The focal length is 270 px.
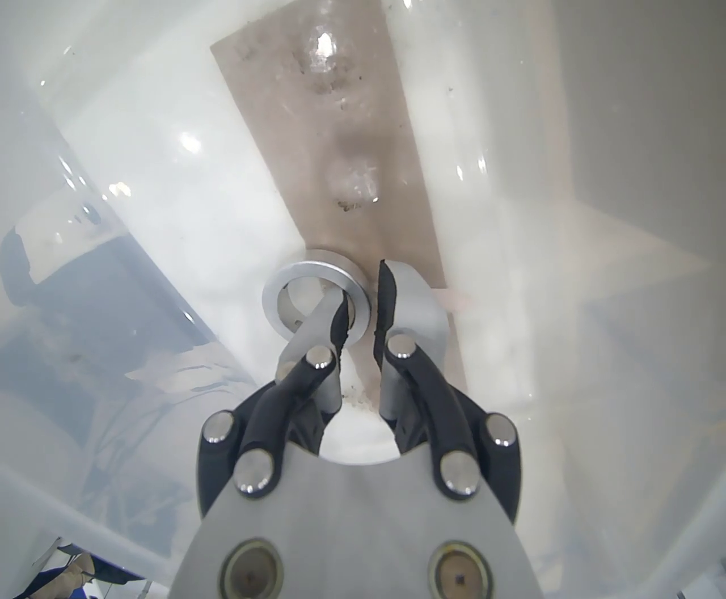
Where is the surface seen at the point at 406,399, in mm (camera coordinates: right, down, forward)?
(13, 33, 82)

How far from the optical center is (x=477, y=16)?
0.258 ft

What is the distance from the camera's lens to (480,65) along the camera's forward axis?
85 mm

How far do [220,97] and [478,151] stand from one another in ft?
0.32

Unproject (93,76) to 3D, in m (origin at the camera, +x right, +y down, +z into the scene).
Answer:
(-0.103, -0.082, 0.091)

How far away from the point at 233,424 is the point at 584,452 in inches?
9.69

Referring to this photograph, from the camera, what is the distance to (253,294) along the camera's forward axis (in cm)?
13.9

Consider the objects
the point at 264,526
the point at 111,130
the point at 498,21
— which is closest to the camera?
the point at 264,526

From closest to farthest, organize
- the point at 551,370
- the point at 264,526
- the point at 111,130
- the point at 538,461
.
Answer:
the point at 264,526 → the point at 111,130 → the point at 551,370 → the point at 538,461

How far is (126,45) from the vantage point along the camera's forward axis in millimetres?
86

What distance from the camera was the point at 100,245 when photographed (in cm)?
13.0

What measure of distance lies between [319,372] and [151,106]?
0.12m

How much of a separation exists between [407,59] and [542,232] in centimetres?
8.5

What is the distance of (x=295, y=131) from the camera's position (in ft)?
0.33

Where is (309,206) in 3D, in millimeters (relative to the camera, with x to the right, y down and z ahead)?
(-22, -35, 114)

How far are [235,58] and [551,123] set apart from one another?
0.11 m

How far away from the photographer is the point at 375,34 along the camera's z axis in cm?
8.3

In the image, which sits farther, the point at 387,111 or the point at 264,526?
the point at 387,111

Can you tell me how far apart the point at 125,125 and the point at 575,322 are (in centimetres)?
22.3

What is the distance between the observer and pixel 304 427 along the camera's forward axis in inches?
3.08

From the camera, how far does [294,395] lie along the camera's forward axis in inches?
3.00

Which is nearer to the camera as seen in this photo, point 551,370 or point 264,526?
point 264,526

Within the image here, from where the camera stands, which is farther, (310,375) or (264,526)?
(310,375)
